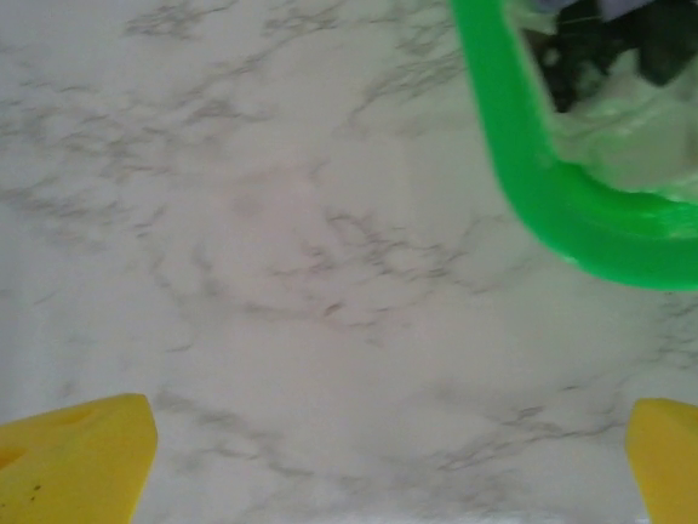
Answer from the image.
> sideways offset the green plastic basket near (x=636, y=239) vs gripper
0.091 m right
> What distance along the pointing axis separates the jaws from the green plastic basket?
0.091 m
